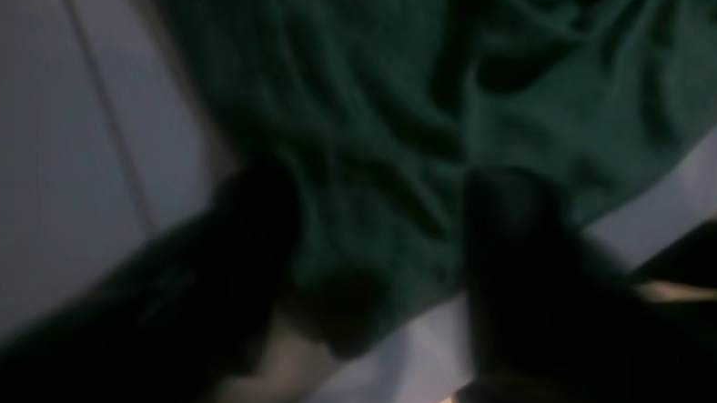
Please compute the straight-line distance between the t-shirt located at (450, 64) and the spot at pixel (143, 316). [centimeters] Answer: 9.7 cm or so.
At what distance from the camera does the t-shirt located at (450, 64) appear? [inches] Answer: The camera is 5.2 in from the t-shirt located at (450, 64).
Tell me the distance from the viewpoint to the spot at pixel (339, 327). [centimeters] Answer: The camera is 11.8 cm from the spot at pixel (339, 327).
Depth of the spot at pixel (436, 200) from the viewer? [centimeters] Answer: Somewhere near 12.7 cm.
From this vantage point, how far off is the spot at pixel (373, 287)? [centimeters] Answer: 12.1 cm, roughly.
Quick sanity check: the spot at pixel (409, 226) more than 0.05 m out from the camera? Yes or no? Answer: Yes.
